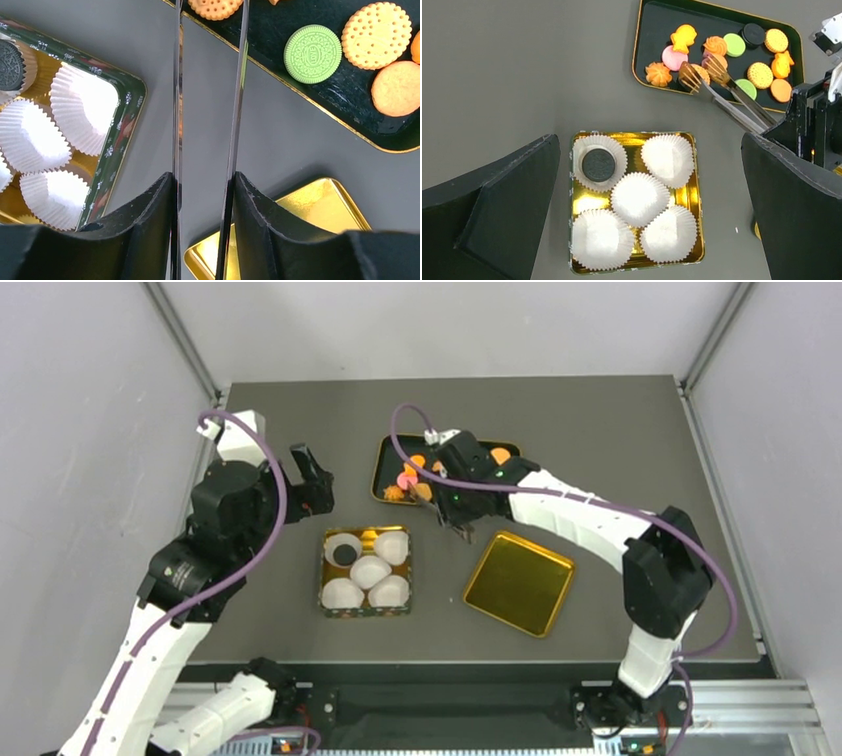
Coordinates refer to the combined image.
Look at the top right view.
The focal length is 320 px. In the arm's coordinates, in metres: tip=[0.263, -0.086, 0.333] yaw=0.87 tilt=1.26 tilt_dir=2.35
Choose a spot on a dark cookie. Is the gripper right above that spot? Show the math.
Dark cookie: pixel (598, 163)
Where the gripper would land: (592, 194)
Gap right in the image: about 0.005 m
Gap up in the image: about 0.041 m
Image right, in the arm's axes = (cos(yaw), sin(yaw)) = (cos(0.87), sin(0.87)) = (0.645, 0.764)
Image up, in the arm's axes = (-sin(yaw), cos(yaw)) = (-0.764, 0.645)
Move = gap right * image right + gap up * image up = 0.005 * (0.645, 0.764) + 0.041 * (-0.764, 0.645) = (-0.028, 0.030) m
New position = tip + move = (0.263, -0.086) + (-0.028, 0.030) = (0.235, -0.056) m
Distance to move = sqrt((-0.028)^2 + 0.030^2) = 0.041 m
Lined up (within 0.02 m)? 0.041 >= 0.02, so no
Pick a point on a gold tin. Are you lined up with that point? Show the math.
Gold tin: pixel (697, 228)
Where the gripper would land: (592, 194)
Gap right in the image: about 0.143 m
Gap up in the image: about -0.043 m
Image right, in the arm's axes = (cos(yaw), sin(yaw)) = (cos(0.87), sin(0.87)) = (0.645, 0.764)
Image up, in the arm's axes = (-sin(yaw), cos(yaw)) = (-0.764, 0.645)
Move = gap right * image right + gap up * image up = 0.143 * (0.645, 0.764) + (-0.043) * (-0.764, 0.645) = (0.125, 0.082) m
New position = tip + move = (0.263, -0.086) + (0.125, 0.082) = (0.388, -0.004) m
Distance to move = sqrt(0.125^2 + 0.082^2) = 0.149 m
Lined up (within 0.02 m)? 0.149 >= 0.02, so no
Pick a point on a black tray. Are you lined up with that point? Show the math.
Black tray: pixel (651, 12)
Where the gripper would land: (592, 194)
Gap right in the image: about 0.083 m
Gap up in the image: about 0.309 m
Image right, in the arm's axes = (cos(yaw), sin(yaw)) = (cos(0.87), sin(0.87)) = (0.645, 0.764)
Image up, in the arm's axes = (-sin(yaw), cos(yaw)) = (-0.764, 0.645)
Move = gap right * image right + gap up * image up = 0.083 * (0.645, 0.764) + 0.309 * (-0.764, 0.645) = (-0.183, 0.263) m
New position = tip + move = (0.263, -0.086) + (-0.183, 0.263) = (0.080, 0.177) m
Distance to move = sqrt((-0.183)^2 + 0.263^2) = 0.320 m
Lined up (within 0.02 m)? 0.320 >= 0.02, so no
